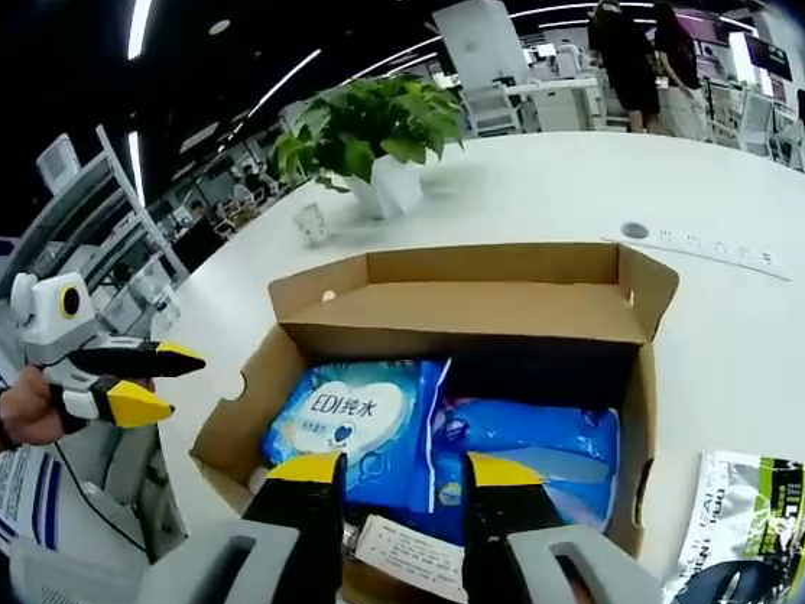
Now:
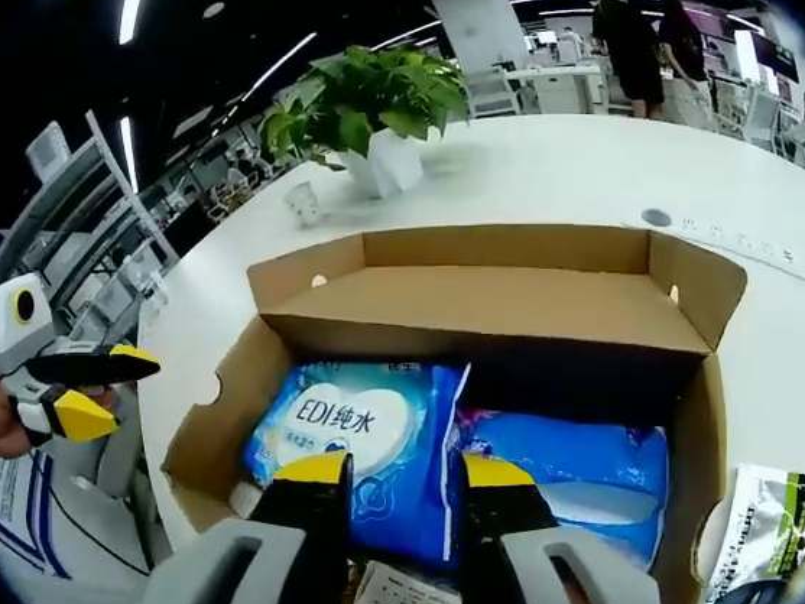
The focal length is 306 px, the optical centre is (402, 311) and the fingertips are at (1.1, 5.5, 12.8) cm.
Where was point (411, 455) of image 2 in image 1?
[405, 432]
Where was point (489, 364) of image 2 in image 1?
[466, 358]
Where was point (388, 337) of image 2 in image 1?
[388, 340]
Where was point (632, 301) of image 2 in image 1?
[597, 306]
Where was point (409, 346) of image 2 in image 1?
[405, 347]
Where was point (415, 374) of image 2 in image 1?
[409, 370]
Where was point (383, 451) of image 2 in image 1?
[382, 430]
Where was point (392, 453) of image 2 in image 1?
[389, 431]
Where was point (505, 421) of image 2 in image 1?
[481, 405]
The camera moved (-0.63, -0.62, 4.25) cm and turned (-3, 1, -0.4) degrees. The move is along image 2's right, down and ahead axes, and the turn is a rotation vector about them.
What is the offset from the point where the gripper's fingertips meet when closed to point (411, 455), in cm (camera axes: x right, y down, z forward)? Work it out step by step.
In image 1: (405, 432)
Lens distortion: too large to triangulate
Depth: about 13.8 cm
Right of the camera: about 0.5 cm
Down from the camera: about 7.0 cm
Offset = (right, down, depth) - fingertips = (0.5, 7.0, 13.8) - (1.1, 5.5, 12.8) = (-0.6, 1.5, 1.0) cm
Between the fingers? maybe
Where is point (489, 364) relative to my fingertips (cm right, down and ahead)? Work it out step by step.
In image 1: (466, 358)
Lens distortion: small
With the camera's turn undone = (466, 358) rotated by (3, -1, 0.4) degrees = (460, 342)
Parallax in x = 460 - 489 = -29 px
Pixels from centre = 460 - 402 = 58 px
Depth = (focal length * move right - pixels from centre * move ahead) / parallax = (306 * (-0.63) - 58 * 4.25) / (-29) = (-192.78 - 246.5) / (-29) = -439.28 / (-29) = 15.1 cm
Right of the camera: about 4.5 cm
Down from the camera: about 2.7 cm
Offset = (right, down, depth) - fingertips = (4.5, 2.7, 15.1) - (1.1, 5.5, 12.8) = (3.4, -2.8, 2.3) cm
Between the fingers? no
